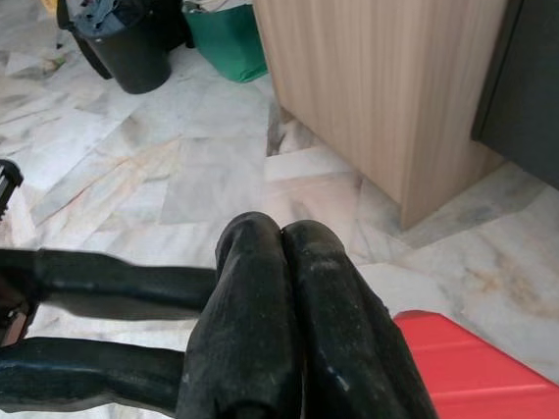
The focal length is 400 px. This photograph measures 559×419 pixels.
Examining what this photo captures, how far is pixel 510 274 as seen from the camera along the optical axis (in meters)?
0.88

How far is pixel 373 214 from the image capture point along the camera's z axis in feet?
3.41

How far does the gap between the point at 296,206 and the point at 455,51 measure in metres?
0.57

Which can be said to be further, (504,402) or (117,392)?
(504,402)

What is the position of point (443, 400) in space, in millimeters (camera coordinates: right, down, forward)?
(159, 186, 380)

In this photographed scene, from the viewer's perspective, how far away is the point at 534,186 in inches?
39.39

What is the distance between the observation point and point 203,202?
1.18m

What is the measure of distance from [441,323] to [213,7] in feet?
4.47

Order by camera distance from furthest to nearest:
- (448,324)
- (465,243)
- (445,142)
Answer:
(465,243), (445,142), (448,324)

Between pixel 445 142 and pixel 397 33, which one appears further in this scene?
pixel 445 142

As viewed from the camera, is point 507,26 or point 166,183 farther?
point 166,183

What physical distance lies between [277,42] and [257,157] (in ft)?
1.17

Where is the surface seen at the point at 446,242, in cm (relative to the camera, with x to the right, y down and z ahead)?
(40.2, 8.1, 95.5)

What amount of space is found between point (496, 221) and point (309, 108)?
552 millimetres

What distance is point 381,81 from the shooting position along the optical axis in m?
0.73

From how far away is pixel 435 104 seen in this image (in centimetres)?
71.5

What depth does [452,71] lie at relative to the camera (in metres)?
0.68

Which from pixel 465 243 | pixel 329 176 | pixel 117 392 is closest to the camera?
pixel 117 392

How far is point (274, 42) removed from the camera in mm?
1029

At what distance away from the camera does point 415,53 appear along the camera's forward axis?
613 millimetres

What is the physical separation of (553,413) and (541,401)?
1.1 cm

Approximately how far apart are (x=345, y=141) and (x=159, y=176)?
0.64 metres

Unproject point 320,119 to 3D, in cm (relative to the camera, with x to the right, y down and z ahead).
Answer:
(10.6, -23.9, 105.2)
